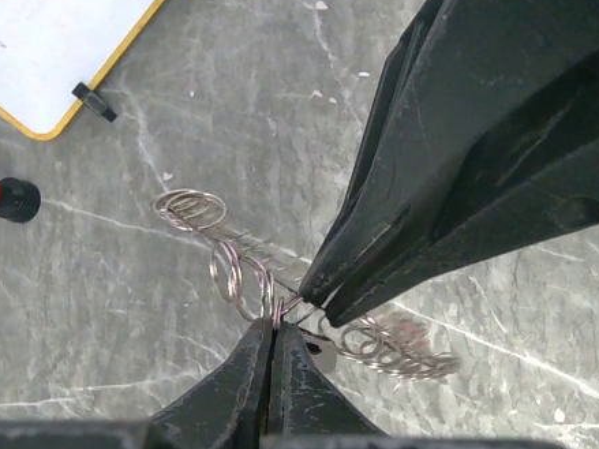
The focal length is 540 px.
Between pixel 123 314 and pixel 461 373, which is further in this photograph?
pixel 123 314

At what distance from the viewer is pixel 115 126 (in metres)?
0.502

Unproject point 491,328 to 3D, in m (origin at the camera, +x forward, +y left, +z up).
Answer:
(0.370, -0.135, -0.073)

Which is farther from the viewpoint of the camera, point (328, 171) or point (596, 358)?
point (328, 171)

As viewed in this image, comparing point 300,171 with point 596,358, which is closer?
point 596,358

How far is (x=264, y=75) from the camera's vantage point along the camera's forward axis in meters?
0.465

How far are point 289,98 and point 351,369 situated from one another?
0.225 metres

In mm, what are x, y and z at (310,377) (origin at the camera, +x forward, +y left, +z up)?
(99, -2, -29)

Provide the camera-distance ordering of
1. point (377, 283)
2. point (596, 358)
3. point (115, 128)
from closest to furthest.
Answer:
point (377, 283)
point (596, 358)
point (115, 128)

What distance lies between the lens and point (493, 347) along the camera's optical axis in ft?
1.206

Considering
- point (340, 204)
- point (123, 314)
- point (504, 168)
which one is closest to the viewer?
point (504, 168)

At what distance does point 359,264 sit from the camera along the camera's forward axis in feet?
0.430

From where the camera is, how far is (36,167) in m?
0.520

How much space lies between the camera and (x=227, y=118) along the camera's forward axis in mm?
468

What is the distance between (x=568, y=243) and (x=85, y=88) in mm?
407

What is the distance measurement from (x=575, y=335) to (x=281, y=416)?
33.6 centimetres

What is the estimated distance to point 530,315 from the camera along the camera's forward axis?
14.37 inches

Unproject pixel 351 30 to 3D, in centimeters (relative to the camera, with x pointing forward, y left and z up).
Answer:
(44.9, -4.2, 15.7)

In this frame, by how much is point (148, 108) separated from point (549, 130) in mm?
451

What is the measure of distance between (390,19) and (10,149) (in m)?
0.383

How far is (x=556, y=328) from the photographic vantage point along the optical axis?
14.11 inches

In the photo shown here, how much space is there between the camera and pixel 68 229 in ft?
1.623

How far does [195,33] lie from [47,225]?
0.739 ft
